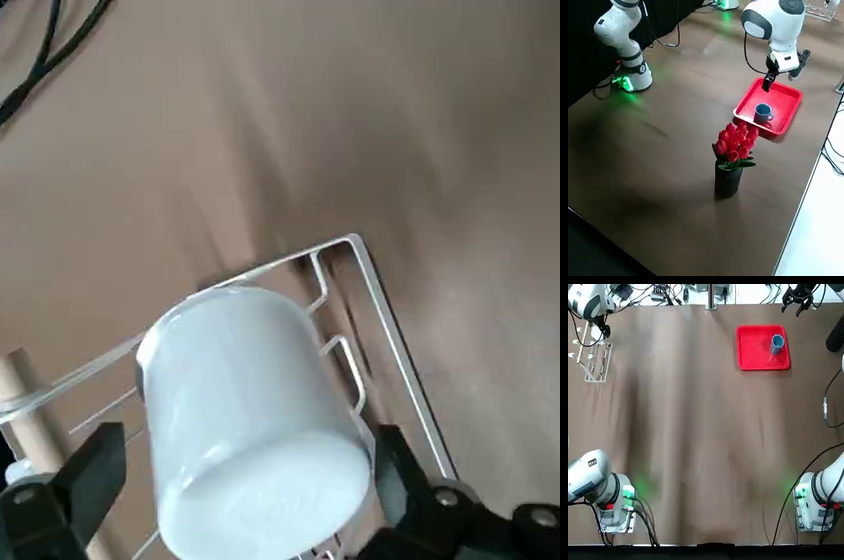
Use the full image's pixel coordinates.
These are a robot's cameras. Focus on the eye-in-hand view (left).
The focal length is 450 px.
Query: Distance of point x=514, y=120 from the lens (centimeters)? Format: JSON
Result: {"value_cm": 20.9}
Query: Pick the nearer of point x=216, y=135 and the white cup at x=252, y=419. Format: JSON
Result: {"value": "white cup at x=252, y=419"}
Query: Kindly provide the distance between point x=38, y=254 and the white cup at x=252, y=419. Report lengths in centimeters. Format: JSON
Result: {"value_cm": 35.0}
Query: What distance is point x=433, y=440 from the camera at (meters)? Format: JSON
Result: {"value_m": 0.269}
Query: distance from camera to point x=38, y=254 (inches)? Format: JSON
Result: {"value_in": 15.5}
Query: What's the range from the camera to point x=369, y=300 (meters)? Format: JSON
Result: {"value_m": 0.263}
